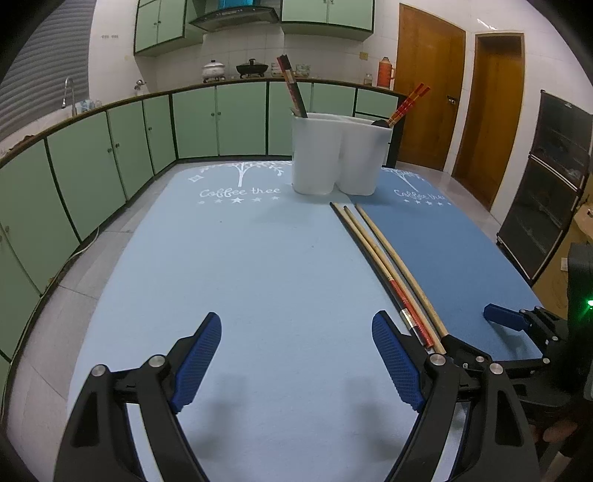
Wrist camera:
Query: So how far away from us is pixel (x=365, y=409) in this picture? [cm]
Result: 12.3 centimeters
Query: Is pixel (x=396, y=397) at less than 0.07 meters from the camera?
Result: nope
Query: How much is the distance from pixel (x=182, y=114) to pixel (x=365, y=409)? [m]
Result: 2.329 meters
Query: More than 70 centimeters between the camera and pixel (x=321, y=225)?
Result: nope
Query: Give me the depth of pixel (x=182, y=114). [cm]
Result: 163.2 centimeters
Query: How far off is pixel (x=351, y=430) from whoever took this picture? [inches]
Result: 4.4 inches
